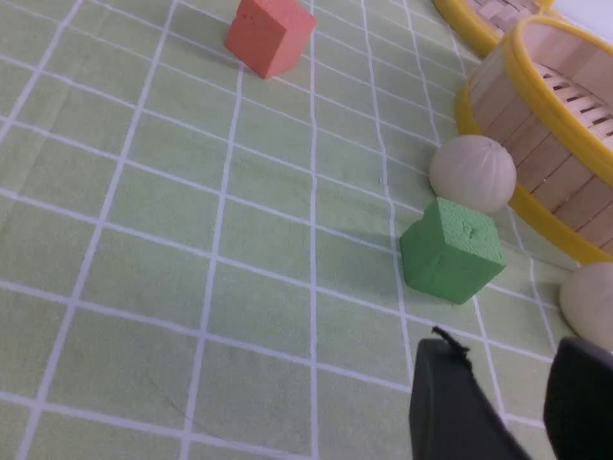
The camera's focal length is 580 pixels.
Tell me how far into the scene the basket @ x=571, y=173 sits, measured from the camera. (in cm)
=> 36.1 cm
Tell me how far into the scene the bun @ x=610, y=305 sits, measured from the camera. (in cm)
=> 31.3 cm
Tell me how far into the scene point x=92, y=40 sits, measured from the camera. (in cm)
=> 29.7 cm
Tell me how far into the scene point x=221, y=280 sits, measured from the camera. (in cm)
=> 23.7 cm
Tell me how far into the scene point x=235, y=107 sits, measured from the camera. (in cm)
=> 31.9 cm
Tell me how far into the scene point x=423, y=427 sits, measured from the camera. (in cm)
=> 10.0 cm
